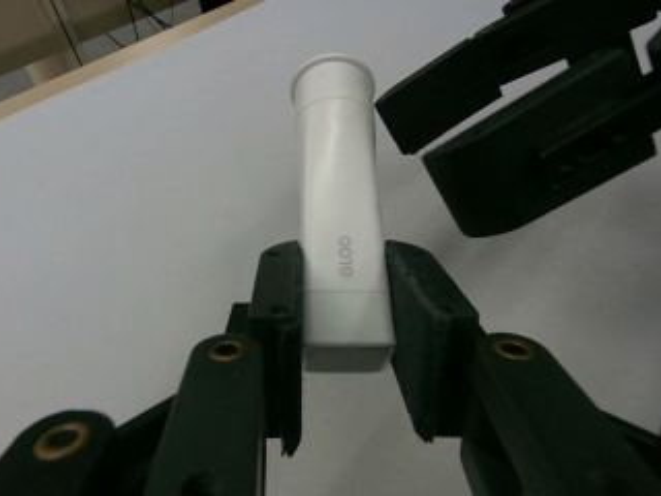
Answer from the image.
Is the white tube at (339, 220) located more distant from the camera compared to point (52, 344)? True or false?
False.
Is point (248, 139) located more distant from the camera compared to point (238, 342)? True or false?
True.
Is point (199, 211) located more distant from the camera compared to point (226, 288)? True or false?
True.
